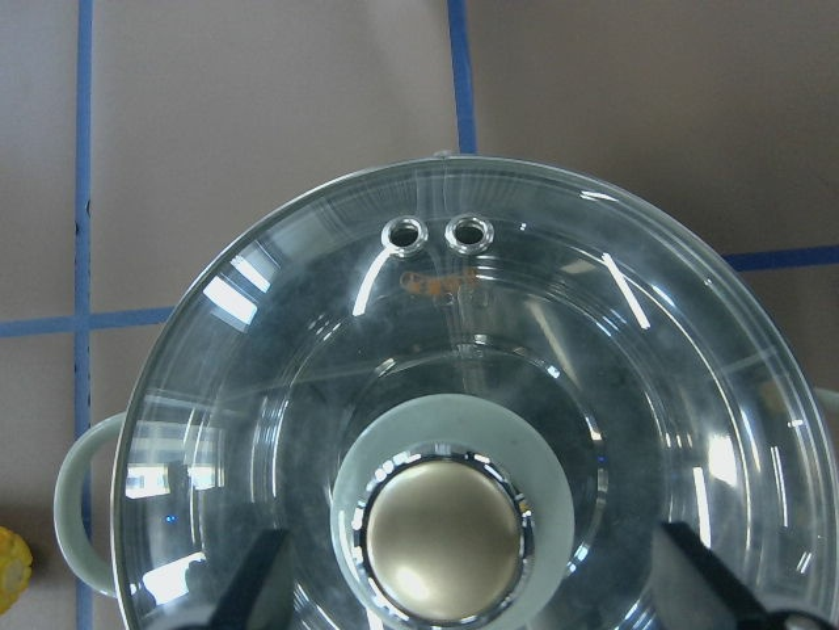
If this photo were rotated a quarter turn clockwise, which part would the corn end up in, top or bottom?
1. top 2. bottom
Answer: 1
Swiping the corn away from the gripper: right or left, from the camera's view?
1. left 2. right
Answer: 1
